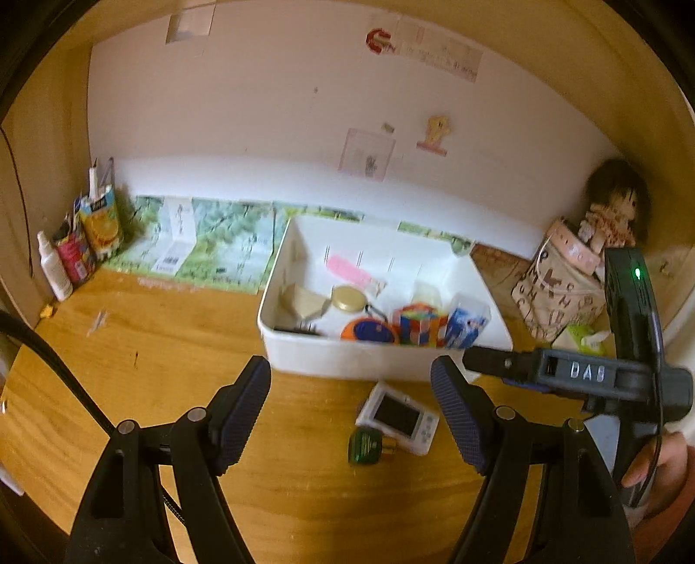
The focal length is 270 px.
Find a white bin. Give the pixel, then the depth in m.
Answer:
(369, 360), 0.279 m

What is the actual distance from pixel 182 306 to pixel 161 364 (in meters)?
0.10

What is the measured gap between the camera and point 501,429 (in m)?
0.07

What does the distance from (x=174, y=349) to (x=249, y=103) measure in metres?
0.35

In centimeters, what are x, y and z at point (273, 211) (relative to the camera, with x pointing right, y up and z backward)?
(-12.1, 12.9, -41.0)

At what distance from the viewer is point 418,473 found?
9.48 inches

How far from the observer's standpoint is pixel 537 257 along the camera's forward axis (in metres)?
0.45

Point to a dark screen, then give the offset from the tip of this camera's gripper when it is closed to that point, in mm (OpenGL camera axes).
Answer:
(398, 416), offset (55, -104, -136)

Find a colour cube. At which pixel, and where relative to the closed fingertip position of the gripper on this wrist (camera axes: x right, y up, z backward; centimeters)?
[419, 327], offset (8.8, -1.1, -18.9)

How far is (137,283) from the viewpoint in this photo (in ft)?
1.13

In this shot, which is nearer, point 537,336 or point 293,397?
point 293,397

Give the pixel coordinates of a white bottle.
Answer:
[54,270]

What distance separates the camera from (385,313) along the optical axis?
0.41m

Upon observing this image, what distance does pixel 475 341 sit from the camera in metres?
0.37

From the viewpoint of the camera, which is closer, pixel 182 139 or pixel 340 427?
pixel 340 427

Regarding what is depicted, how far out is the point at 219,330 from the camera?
327 mm

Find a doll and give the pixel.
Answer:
(614,208)

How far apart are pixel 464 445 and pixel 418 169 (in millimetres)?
386

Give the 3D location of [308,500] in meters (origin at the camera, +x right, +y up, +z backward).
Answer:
(-0.039, -0.209, -0.203)

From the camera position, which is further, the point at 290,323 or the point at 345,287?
the point at 345,287

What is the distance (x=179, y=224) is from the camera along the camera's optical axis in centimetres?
41.9

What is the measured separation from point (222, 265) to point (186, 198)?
139 millimetres

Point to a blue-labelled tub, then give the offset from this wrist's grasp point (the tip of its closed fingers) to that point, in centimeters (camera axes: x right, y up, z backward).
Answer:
(467, 323), offset (15.9, -1.0, -19.8)
